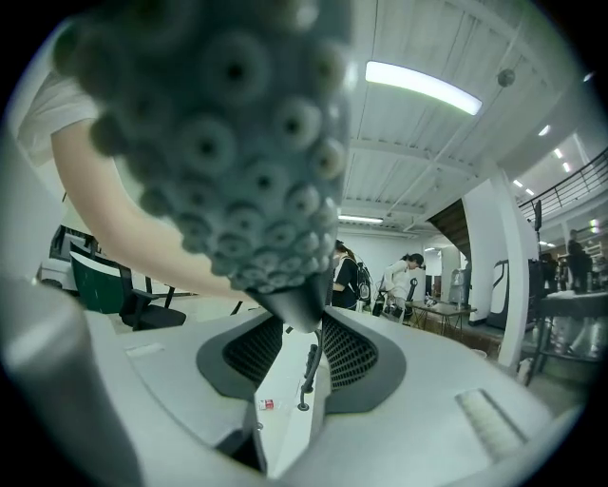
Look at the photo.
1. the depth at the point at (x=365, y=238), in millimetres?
4317
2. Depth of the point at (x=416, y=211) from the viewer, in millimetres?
2996
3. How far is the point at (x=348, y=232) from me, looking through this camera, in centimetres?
437.9
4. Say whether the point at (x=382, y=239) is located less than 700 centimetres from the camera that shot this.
yes
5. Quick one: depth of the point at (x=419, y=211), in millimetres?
2979
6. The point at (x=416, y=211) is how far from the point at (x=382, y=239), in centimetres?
145.8
